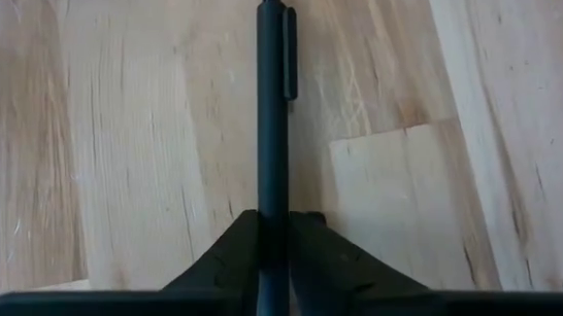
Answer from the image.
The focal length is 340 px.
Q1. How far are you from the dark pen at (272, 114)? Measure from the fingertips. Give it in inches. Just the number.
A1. 1.4

